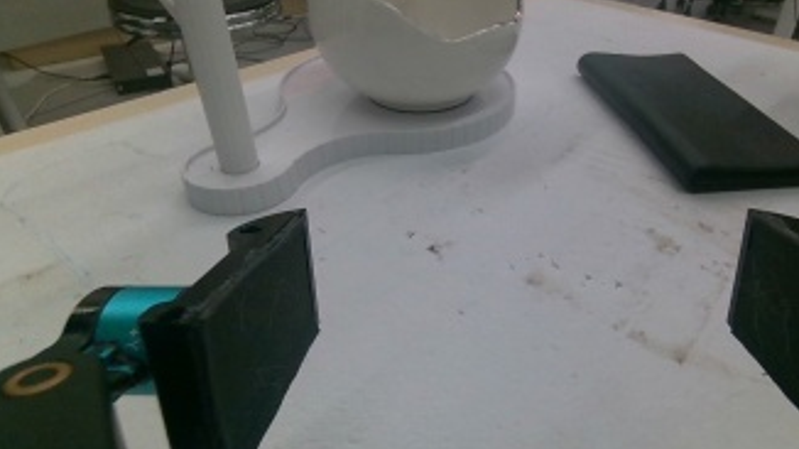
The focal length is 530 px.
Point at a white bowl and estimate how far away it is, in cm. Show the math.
Position in the image: (390, 18)
Endpoints: (310, 24), (518, 24)
Span in the image = 518 - 310 = 208 px
Physical span ≈ 12.3 cm
Distance from the camera = focal length × physical span / span in the image = 530 × 12.3 / 208 = 31.3 cm
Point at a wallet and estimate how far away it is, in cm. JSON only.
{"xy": [726, 150], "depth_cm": 31.5}
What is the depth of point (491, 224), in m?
0.276
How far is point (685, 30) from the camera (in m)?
0.578
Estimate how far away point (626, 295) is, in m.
0.238
